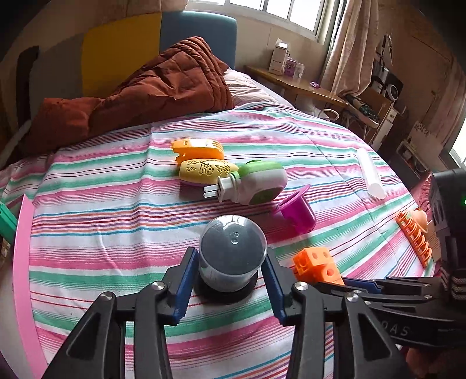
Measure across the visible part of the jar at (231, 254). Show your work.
True size ≈ 3.9 cm
Opposite edges: (201, 234), (256, 271)
Size in pixels = √((256 - 201)² + (271 - 234)²) = 66 px
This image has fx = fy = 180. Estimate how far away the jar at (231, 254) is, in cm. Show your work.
Distance = focal length · true size / size in pixels = 180 · 3.9 / 66 = 10.6 cm
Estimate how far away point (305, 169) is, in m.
0.277
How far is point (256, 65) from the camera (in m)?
0.958
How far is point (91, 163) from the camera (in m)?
0.209
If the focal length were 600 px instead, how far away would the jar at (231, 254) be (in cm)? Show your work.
Distance = focal length · true size / size in pixels = 600 · 3.9 / 66 = 35.5 cm
